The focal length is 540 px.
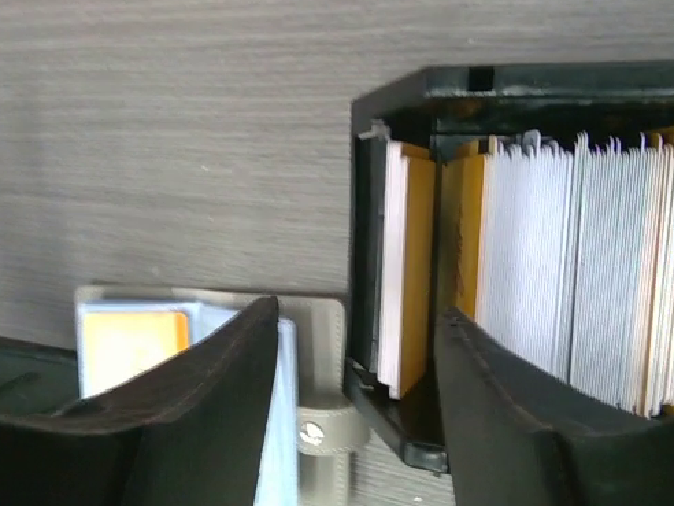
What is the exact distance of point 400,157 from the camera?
0.588 ft

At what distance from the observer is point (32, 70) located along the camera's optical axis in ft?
1.01

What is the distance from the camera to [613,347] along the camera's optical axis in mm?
160

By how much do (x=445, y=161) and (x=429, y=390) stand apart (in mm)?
90

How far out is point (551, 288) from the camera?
0.544 feet

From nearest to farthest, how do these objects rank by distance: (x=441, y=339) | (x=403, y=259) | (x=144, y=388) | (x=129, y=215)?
(x=144, y=388) < (x=441, y=339) < (x=403, y=259) < (x=129, y=215)

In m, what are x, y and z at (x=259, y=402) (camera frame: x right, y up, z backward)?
(-0.018, -0.035, -0.125)

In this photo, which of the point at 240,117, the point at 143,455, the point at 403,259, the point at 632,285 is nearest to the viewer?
the point at 143,455

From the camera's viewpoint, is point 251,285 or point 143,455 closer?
point 143,455

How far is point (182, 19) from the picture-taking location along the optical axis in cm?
26.8

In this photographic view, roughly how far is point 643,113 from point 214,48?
197 mm

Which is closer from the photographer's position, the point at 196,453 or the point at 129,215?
the point at 196,453

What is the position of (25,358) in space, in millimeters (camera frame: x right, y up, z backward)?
(-152, -52, -269)

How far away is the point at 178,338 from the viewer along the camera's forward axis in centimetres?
27.1

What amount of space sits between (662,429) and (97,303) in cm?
29.2

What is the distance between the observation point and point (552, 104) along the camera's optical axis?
0.480 feet

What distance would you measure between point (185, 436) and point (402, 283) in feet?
0.38

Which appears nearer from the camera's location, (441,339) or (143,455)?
(143,455)

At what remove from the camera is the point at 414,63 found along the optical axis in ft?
0.75

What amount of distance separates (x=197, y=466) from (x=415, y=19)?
20.3cm

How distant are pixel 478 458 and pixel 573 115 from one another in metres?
0.11

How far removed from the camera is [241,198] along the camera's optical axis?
0.27 meters

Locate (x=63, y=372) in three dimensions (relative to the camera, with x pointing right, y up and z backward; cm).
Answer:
(-14.1, -6.1, -28.3)
